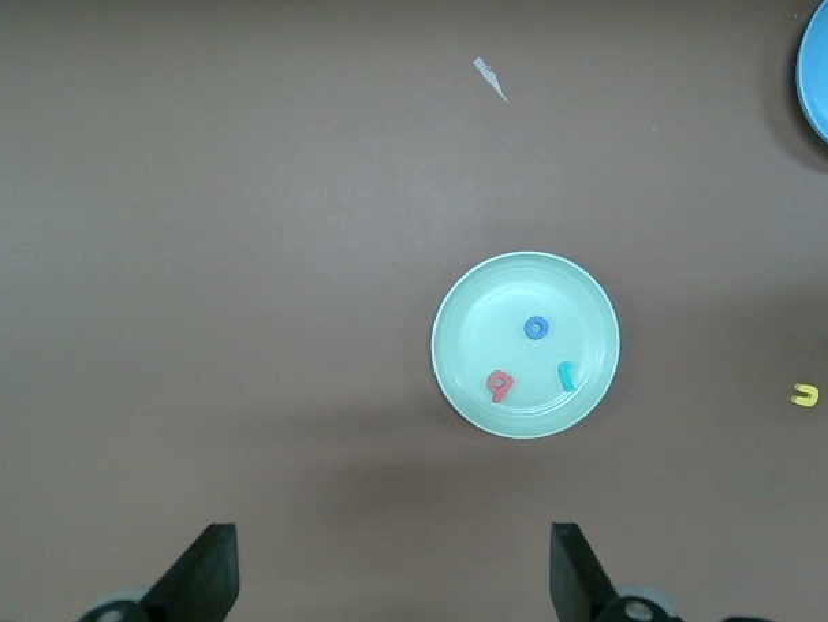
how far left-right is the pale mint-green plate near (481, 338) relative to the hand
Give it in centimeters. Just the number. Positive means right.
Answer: 6.6
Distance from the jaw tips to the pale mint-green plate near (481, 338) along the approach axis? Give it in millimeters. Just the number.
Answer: 411
